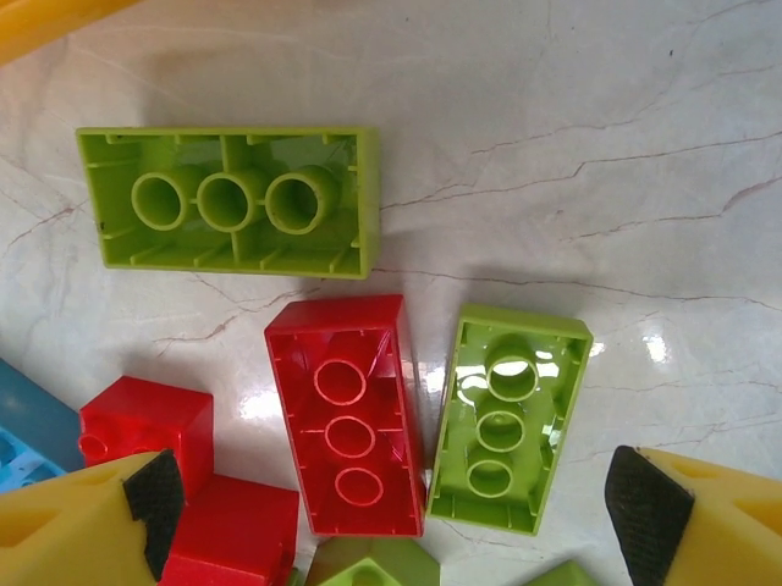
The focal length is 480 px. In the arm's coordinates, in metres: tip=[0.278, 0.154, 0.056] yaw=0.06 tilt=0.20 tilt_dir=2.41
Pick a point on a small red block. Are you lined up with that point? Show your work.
Small red block: pixel (148, 421)
Going straight down, the gripper lands at: (407, 401)
Gap right in the image ~ -0.075 m
Gap up in the image ~ -0.014 m
Image right, in the arm's axes = (cos(yaw), sin(yaw)) = (cos(0.06), sin(0.06)) = (0.998, 0.060)
Image up, in the arm's axes = (-sin(yaw), cos(yaw)) = (-0.060, 0.998)
Move = gap right * image right + gap up * image up = -0.075 * (0.998, 0.060) + (-0.014) * (-0.060, 0.998) = (-0.074, -0.018) m
New position = tip + move = (0.278, 0.154) + (-0.074, -0.018) = (0.204, 0.136) m
Length of the move = sqrt((-0.074)**2 + (-0.018)**2) = 0.076 m
Lined up (within 0.02 m)? 0.076 >= 0.02, so no
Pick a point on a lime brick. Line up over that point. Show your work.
Lime brick: pixel (507, 421)
Going straight down, the gripper lands at: (407, 401)
Gap right in the image ~ 0.025 m
Gap up in the image ~ -0.012 m
Image right, in the arm's axes = (cos(yaw), sin(yaw)) = (cos(0.06), sin(0.06)) = (0.998, 0.060)
Image up, in the arm's axes = (-sin(yaw), cos(yaw)) = (-0.060, 0.998)
Move = gap right * image right + gap up * image up = 0.025 * (0.998, 0.060) + (-0.012) * (-0.060, 0.998) = (0.026, -0.010) m
New position = tip + move = (0.278, 0.154) + (0.026, -0.010) = (0.304, 0.144) m
Length of the move = sqrt(0.026**2 + (-0.010)**2) = 0.028 m
Lined up to begin with (within 0.02 m)? 0.028 >= 0.02, so no
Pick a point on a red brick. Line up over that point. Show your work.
Red brick: pixel (348, 416)
Going straight down, the gripper lands at: (407, 401)
Gap right in the image ~ -0.015 m
Gap up in the image ~ -0.003 m
Image right, in the arm's axes = (cos(yaw), sin(yaw)) = (cos(0.06), sin(0.06)) = (0.998, 0.060)
Image up, in the arm's axes = (-sin(yaw), cos(yaw)) = (-0.060, 0.998)
Move = gap right * image right + gap up * image up = -0.015 * (0.998, 0.060) + (-0.003) * (-0.060, 0.998) = (-0.015, -0.004) m
New position = tip + move = (0.278, 0.154) + (-0.015, -0.004) = (0.263, 0.150) m
Length of the move = sqrt((-0.015)**2 + (-0.004)**2) = 0.016 m
Lined up to begin with (within 0.02 m)? 0.016 < 0.02, so yes
